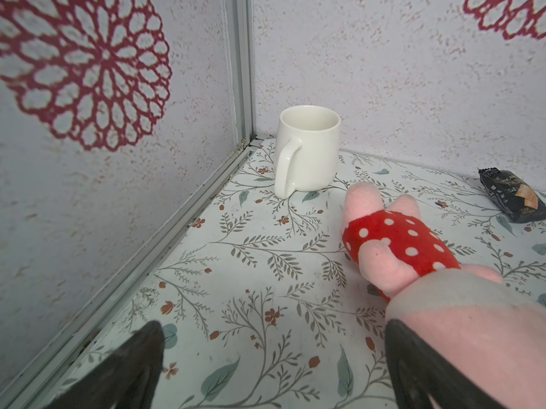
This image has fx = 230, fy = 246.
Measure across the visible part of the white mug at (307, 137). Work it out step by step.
True size ≈ 11.6 cm
Edge pixels: (305, 191), (309, 105)
Size in pixels = √((309 - 305)² + (191 - 105)²) = 86 px
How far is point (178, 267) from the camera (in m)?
0.24
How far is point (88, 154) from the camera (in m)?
0.22
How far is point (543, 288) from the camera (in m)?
0.22
